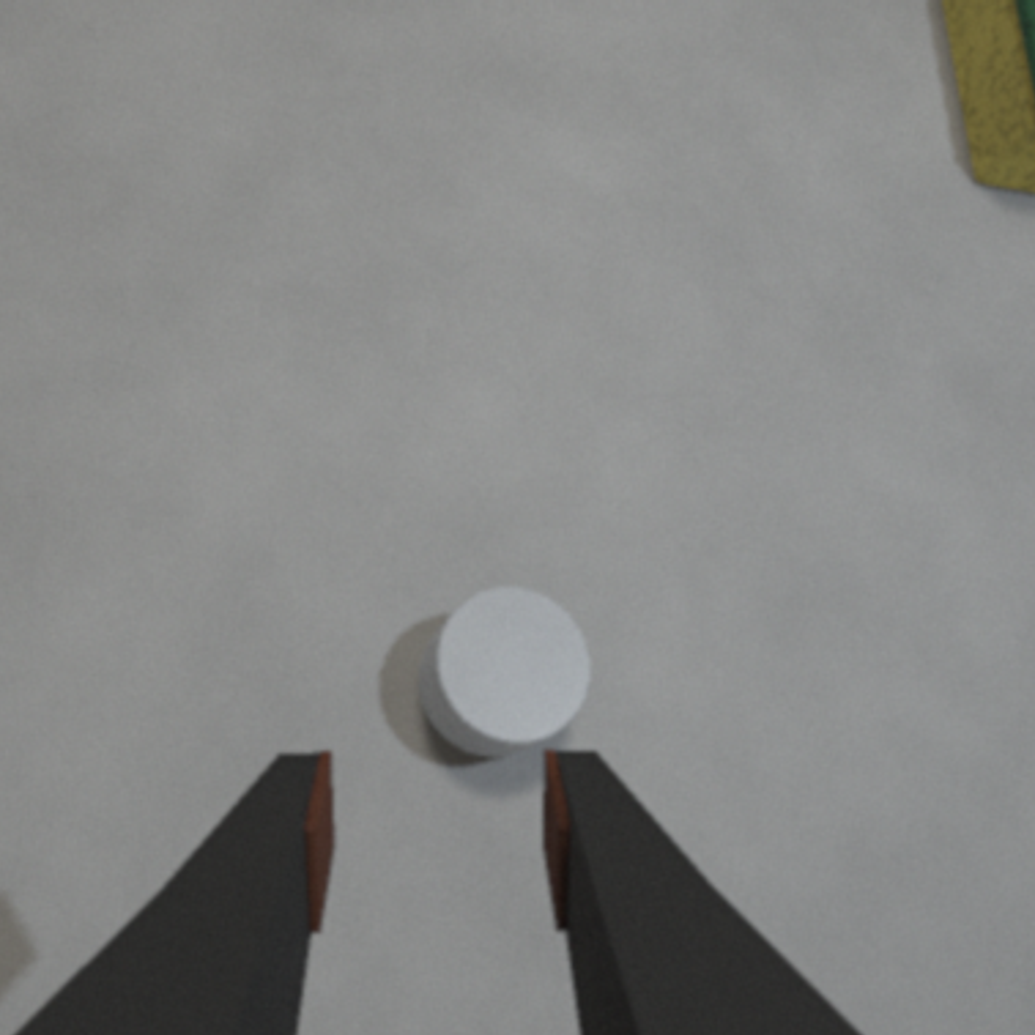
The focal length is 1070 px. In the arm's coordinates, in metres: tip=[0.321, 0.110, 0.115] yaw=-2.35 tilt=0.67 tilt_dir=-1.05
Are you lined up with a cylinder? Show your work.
Cylinder: pixel (505, 672)
Where the gripper would land if it went straight down: (348, 840)
Error right in the picture ~ 0.033 m
Error up in the picture ~ 0.037 m
Picture right, in the arm's axes = (cos(yaw), sin(yaw)) = (cos(-2.35), sin(-2.35)) = (-0.703, -0.711)
Picture up, in the arm's axes = (-sin(yaw), cos(yaw)) = (0.711, -0.703)
Move = error right * picture right + error up * picture up = 0.033 * (-0.703, -0.711) + 0.037 * (0.711, -0.703) = (0.003, -0.049) m
Target = tip + move = (0.321, 0.110) + (0.003, -0.049) = (0.324, 0.061) m
Length of the move = sqrt(0.003**2 + (-0.049)**2) = 0.049 m
Lined up (within 0.02 m)? 0.049 >= 0.02, so no
